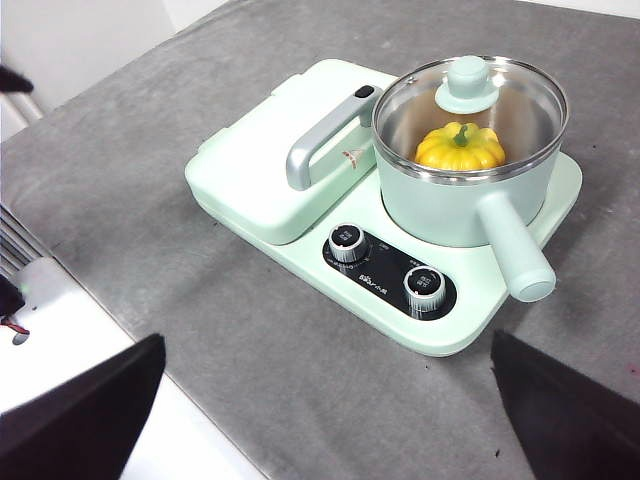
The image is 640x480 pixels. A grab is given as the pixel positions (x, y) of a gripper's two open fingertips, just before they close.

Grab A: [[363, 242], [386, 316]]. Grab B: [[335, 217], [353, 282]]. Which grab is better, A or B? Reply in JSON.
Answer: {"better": "B", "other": "finger_hits_object"}

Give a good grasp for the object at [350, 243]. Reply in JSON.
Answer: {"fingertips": [[326, 228], [375, 262]]}

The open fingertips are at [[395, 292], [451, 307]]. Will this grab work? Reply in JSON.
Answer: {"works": true}

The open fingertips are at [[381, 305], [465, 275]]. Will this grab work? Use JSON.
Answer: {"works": false, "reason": "blocked"}

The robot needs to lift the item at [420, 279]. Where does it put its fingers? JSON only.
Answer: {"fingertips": [[391, 292], [460, 292]]}

